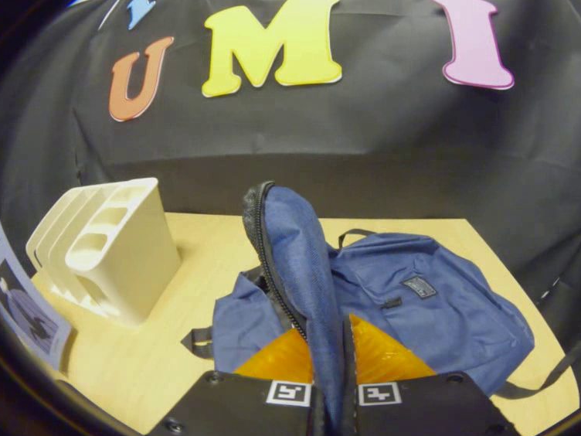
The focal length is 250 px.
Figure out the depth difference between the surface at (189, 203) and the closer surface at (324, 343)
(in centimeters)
60.9

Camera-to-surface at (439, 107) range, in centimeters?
40.0

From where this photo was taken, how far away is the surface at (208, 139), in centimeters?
60.1

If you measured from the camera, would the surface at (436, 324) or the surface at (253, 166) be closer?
surface at (436, 324)

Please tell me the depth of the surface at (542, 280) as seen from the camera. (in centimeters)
43.1

